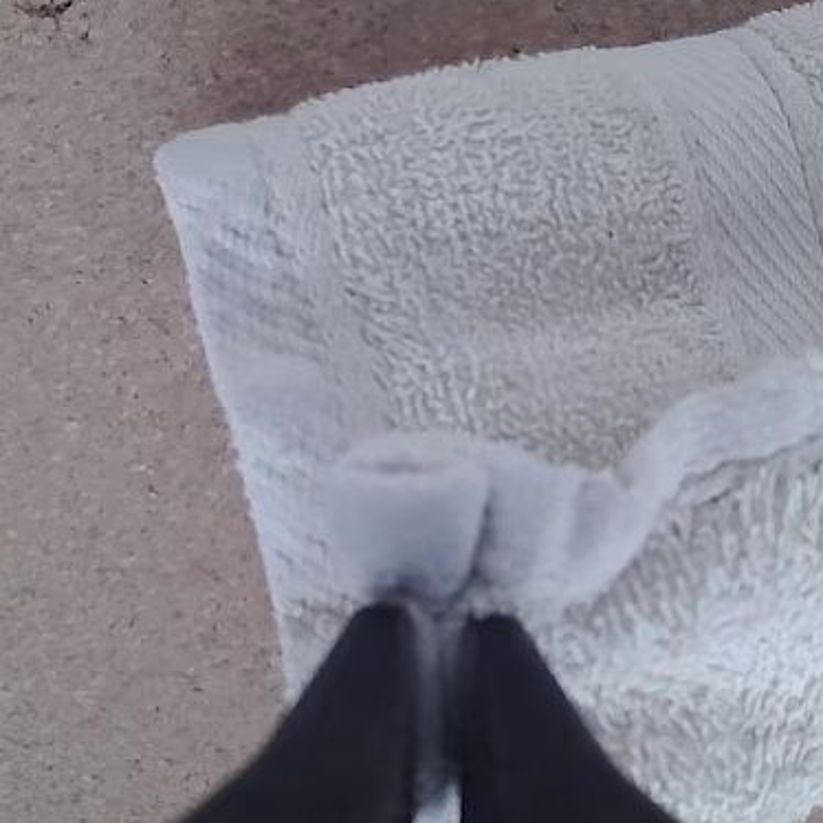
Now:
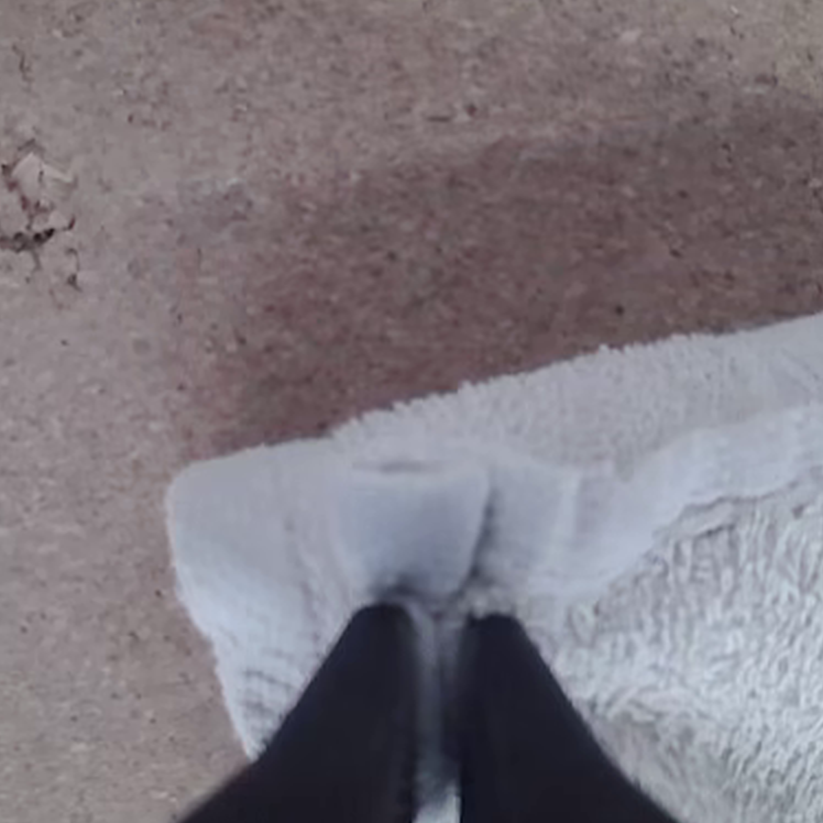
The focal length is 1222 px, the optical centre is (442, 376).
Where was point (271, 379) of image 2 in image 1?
[240, 104]
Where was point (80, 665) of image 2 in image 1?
[73, 359]
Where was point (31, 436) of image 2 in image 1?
[47, 158]
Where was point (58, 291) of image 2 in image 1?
[73, 45]
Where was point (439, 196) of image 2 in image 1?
out of view
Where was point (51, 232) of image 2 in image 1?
[69, 3]
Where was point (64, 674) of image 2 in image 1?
[59, 368]
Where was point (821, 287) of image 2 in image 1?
[683, 40]
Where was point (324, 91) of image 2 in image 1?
out of view
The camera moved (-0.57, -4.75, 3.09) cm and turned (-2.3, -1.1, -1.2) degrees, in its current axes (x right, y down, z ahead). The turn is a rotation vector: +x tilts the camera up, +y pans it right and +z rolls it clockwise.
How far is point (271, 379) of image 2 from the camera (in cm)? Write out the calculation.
In image 1: (240, 104)
Lens distortion: too large to triangulate
Estimated depth ≈ 14.3 cm
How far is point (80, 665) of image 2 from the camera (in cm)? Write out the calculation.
In image 1: (73, 359)
Lens distortion: too large to triangulate
Estimated depth ≈ 14.6 cm
